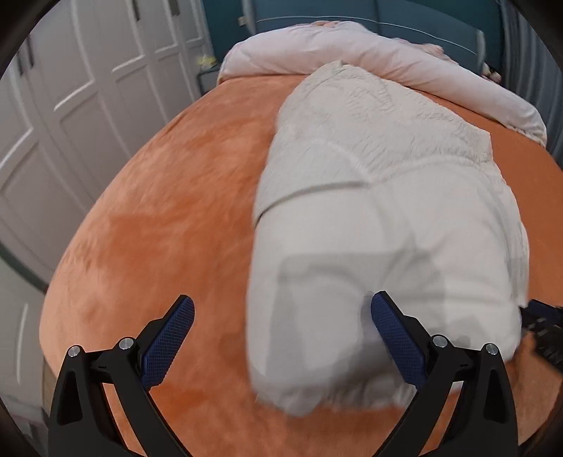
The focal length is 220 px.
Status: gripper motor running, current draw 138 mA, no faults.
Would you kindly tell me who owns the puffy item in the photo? I can't tell who owns it from the photo.
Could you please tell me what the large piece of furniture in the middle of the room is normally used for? Sleeping or resting
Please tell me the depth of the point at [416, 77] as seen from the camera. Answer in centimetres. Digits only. 54.0
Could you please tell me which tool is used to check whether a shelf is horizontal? A spirit level
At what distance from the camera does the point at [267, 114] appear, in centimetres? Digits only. 45.2
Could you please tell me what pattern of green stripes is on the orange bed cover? It has no green stripes; it's plain orange.
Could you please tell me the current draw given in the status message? 138 mA
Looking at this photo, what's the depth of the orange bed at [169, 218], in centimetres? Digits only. 27.4
